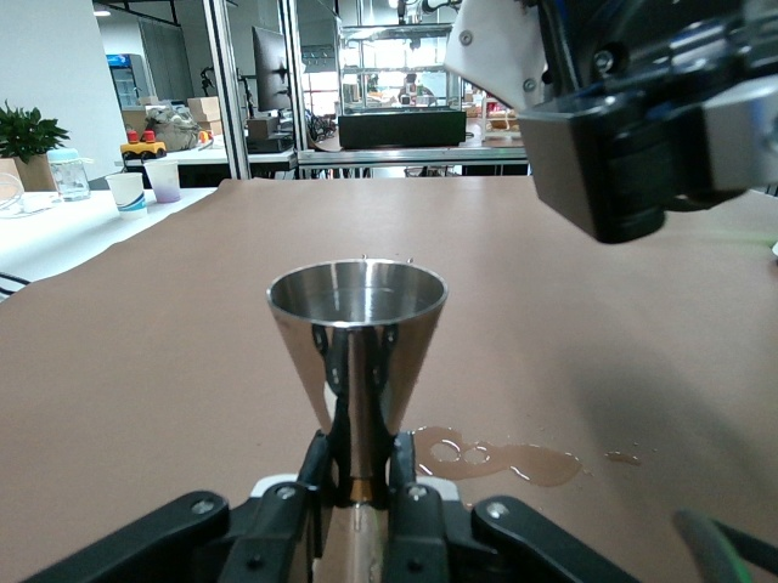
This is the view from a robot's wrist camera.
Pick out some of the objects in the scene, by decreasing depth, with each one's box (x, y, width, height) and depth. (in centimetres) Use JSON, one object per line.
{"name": "cardboard box", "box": [0, 158, 21, 42], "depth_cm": 121.2}
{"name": "white paper cup", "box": [143, 159, 38, 44], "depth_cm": 108.3}
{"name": "white paper cup", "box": [106, 172, 41, 48], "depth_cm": 94.9}

